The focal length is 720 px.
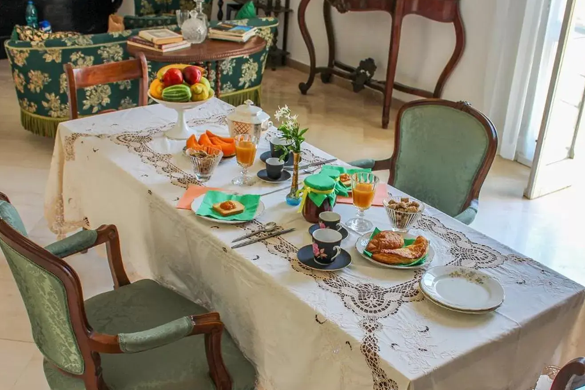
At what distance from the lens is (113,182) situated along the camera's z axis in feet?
8.44

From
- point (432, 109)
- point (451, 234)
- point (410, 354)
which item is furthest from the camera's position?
point (432, 109)

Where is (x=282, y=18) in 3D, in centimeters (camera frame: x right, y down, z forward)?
(-9, -157, 653)

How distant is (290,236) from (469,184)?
33.7 inches

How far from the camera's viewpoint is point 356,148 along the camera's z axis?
476 cm

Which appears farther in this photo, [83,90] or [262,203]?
[83,90]

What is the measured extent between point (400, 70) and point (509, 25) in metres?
1.17

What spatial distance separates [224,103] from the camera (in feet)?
10.7

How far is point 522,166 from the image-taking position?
4676 millimetres

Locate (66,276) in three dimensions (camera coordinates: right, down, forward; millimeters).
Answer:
(-518, 189, 1674)

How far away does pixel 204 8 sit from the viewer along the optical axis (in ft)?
19.5

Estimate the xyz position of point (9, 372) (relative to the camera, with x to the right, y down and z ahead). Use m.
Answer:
(-1.02, 0.64, 2.62)

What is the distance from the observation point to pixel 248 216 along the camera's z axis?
2216 millimetres

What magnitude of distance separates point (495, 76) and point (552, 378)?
2.98 m

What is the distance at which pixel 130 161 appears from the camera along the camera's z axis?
260 centimetres

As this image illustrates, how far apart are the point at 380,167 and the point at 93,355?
1.43 metres

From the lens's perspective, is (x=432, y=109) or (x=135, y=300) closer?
(x=135, y=300)

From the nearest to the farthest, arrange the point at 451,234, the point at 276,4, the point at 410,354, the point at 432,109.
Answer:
the point at 410,354, the point at 451,234, the point at 432,109, the point at 276,4

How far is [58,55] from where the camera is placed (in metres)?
4.13

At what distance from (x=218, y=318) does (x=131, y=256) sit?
795mm

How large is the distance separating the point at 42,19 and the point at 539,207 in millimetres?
4332

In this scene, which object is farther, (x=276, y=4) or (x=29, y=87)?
(x=276, y=4)

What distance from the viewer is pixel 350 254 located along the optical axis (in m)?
2.05
